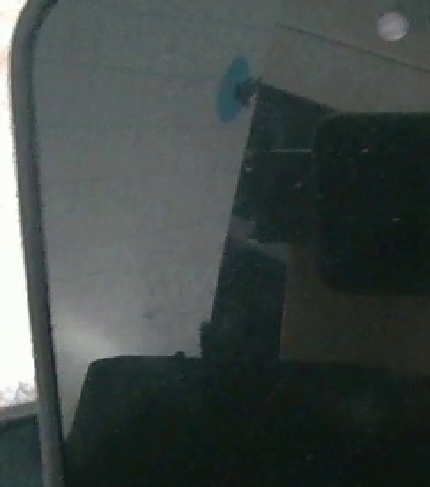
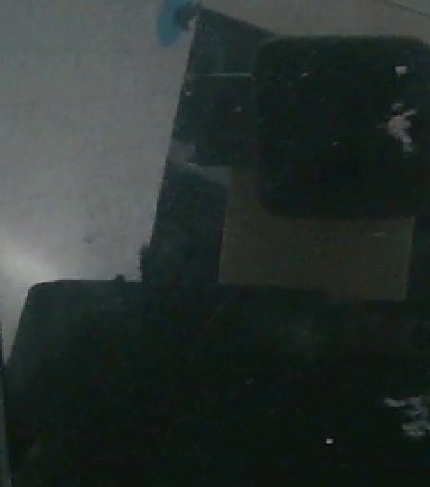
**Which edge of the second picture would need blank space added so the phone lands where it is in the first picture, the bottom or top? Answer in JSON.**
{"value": "top"}

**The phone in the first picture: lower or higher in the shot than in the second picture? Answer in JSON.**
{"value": "lower"}

